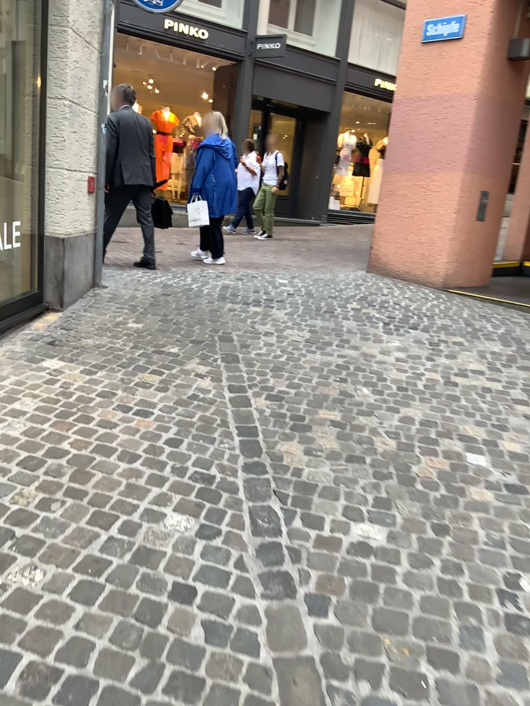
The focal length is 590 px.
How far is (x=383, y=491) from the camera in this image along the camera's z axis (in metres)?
2.44

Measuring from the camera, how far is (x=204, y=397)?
10.4ft

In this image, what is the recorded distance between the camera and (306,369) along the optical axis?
3.66 m

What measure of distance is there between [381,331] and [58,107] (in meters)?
2.75

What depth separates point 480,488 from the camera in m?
2.52

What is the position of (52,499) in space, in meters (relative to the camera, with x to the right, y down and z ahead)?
(-0.75, 0.55, 2.10)

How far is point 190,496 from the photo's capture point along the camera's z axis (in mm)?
2275

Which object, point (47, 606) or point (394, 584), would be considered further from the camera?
point (394, 584)

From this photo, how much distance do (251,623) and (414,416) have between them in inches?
66.8

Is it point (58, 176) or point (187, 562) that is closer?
point (187, 562)

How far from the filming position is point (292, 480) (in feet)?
8.16

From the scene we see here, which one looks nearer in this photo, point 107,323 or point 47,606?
point 47,606

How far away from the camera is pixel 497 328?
4.76 meters

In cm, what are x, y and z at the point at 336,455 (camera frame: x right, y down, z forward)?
(33, 50, 271)

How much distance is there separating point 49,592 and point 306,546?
855 millimetres

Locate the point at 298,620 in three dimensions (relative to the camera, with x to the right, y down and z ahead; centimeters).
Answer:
(10, 82, 175)

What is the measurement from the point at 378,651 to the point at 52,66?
153 inches

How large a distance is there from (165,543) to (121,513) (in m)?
0.22

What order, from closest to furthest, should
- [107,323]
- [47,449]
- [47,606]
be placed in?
[47,606], [47,449], [107,323]

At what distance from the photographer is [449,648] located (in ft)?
5.54

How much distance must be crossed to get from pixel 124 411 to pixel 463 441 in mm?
1667

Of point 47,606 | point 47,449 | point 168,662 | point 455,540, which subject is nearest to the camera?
point 168,662

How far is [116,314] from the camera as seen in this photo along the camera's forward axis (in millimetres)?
4309
